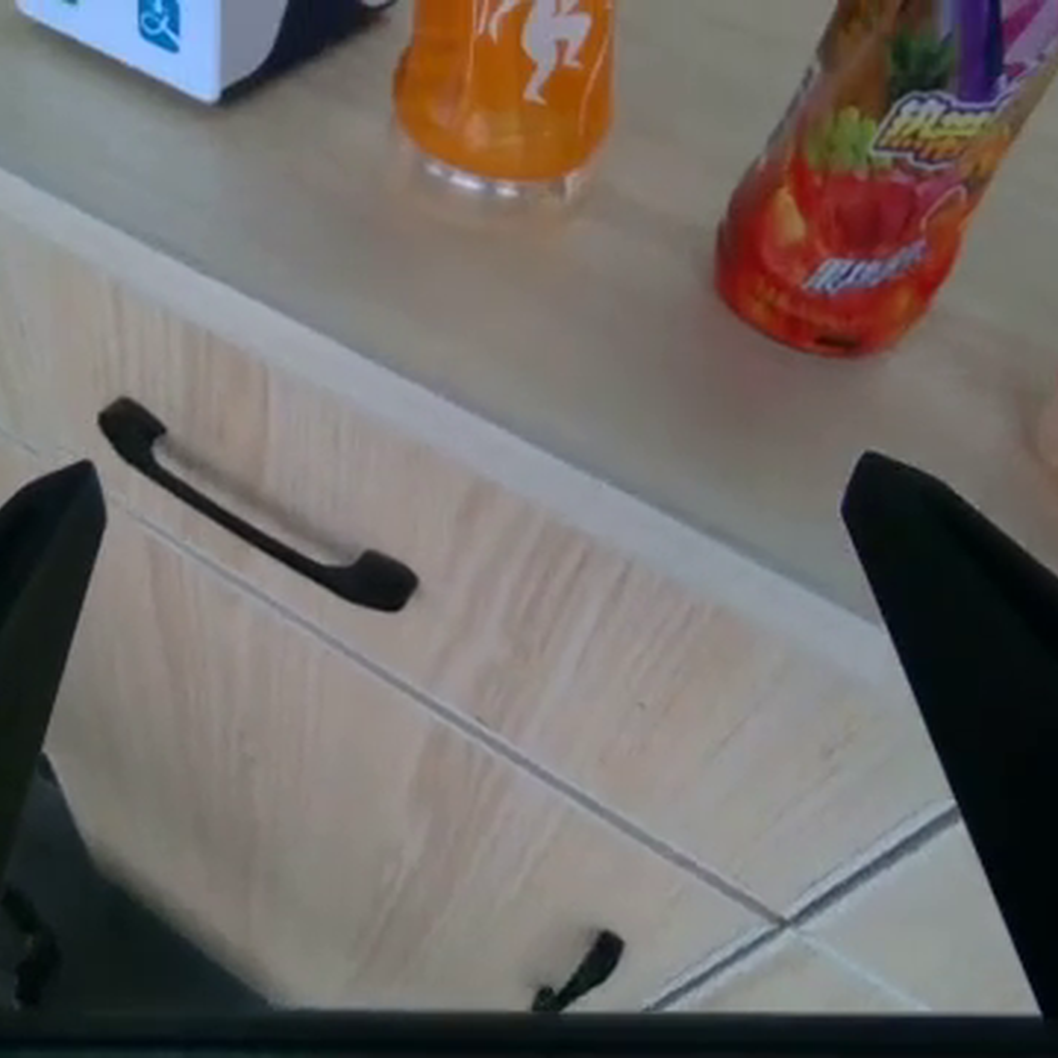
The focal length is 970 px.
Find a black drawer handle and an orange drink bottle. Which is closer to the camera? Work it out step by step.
Black drawer handle: at (371, 583), depth ~ 31.2 cm
Orange drink bottle: at (504, 77), depth ~ 26.5 cm
Depths: 26.5 < 31.2
Answer: orange drink bottle
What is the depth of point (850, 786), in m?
0.271
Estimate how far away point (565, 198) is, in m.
0.302
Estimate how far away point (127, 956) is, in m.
1.002
